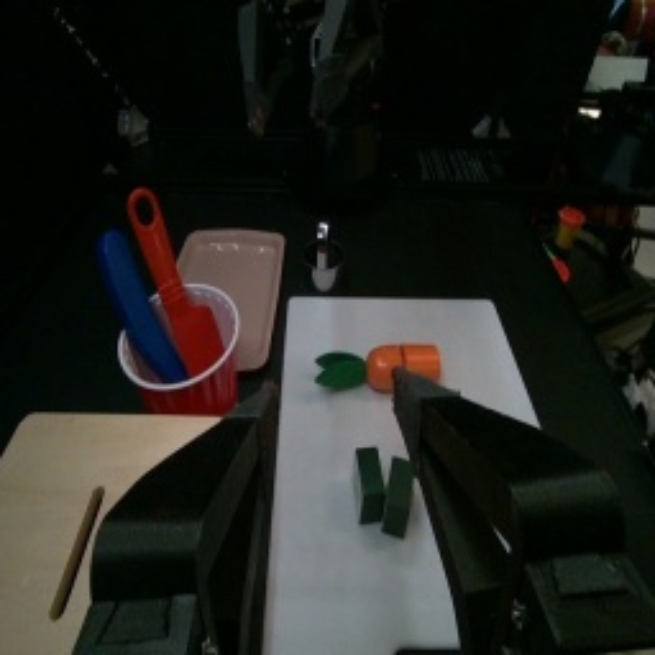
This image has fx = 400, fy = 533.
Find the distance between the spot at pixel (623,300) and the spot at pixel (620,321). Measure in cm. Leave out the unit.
3.4

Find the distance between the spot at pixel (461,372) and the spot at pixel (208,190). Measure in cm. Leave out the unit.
47.0

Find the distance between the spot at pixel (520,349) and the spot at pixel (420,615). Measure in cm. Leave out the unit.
28.2

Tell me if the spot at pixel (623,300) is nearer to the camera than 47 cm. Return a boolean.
False

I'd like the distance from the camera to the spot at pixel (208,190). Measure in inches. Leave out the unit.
26.7

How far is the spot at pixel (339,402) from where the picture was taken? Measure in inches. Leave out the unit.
16.9

